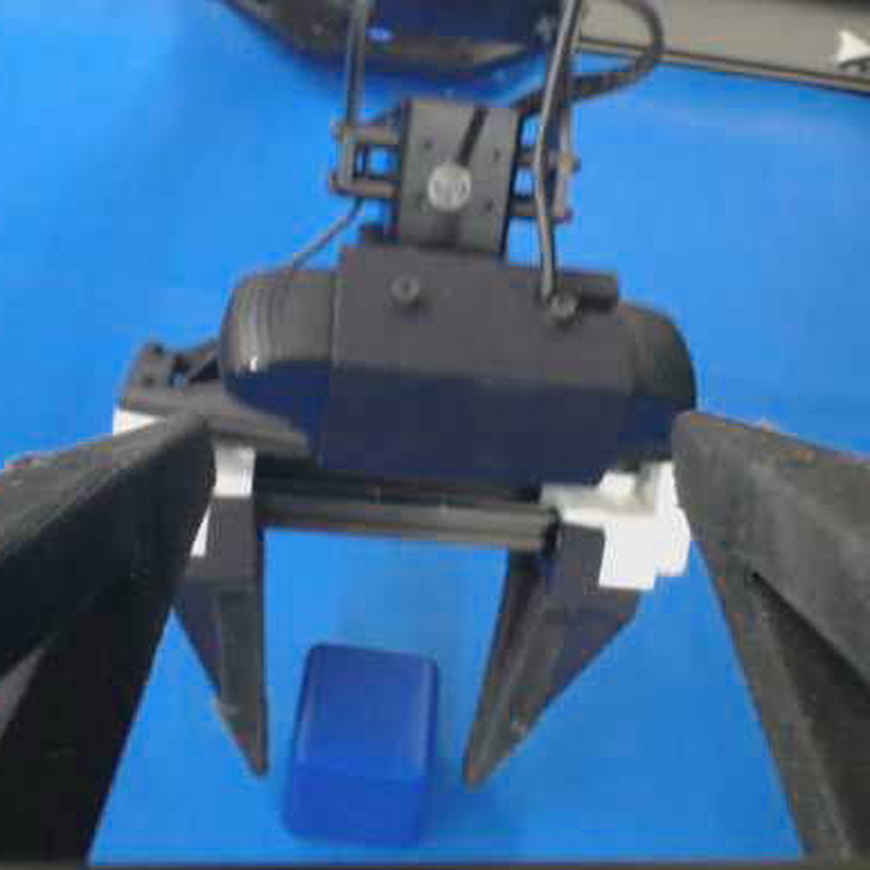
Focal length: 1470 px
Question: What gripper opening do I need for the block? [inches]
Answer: That'd be about 1.5in.

